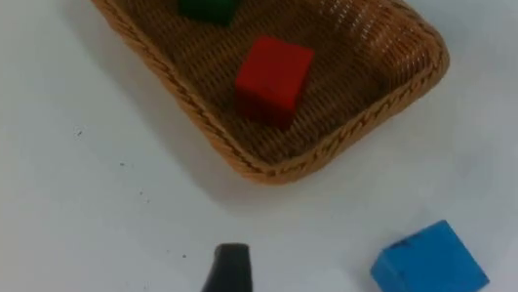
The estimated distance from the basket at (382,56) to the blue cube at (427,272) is nineteen centimetres.
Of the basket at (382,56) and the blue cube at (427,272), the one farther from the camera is the basket.
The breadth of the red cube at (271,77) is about five centimetres.
